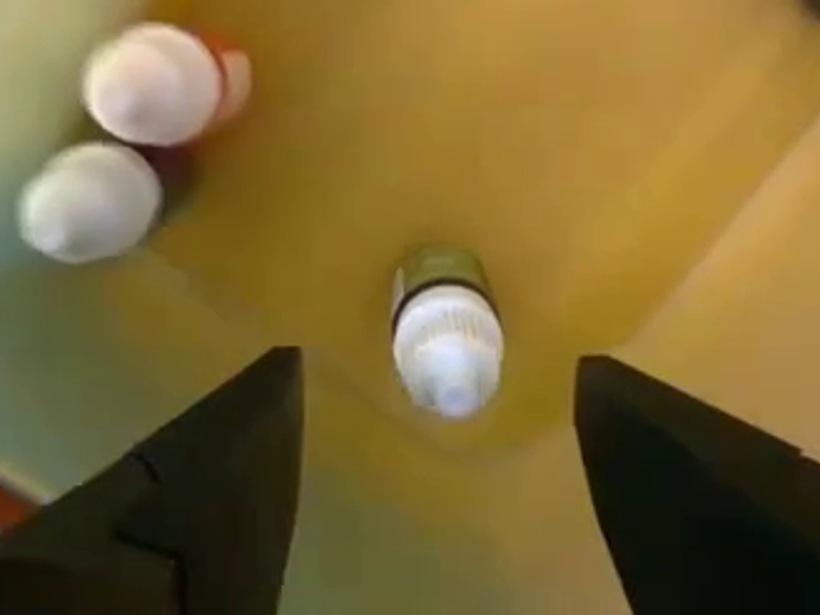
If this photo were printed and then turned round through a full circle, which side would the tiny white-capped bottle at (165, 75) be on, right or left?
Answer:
left
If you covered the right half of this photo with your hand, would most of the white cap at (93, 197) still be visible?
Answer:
yes
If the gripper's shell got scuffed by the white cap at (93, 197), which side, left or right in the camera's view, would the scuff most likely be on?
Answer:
left
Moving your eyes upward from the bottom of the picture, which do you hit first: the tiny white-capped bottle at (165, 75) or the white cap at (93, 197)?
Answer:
the white cap
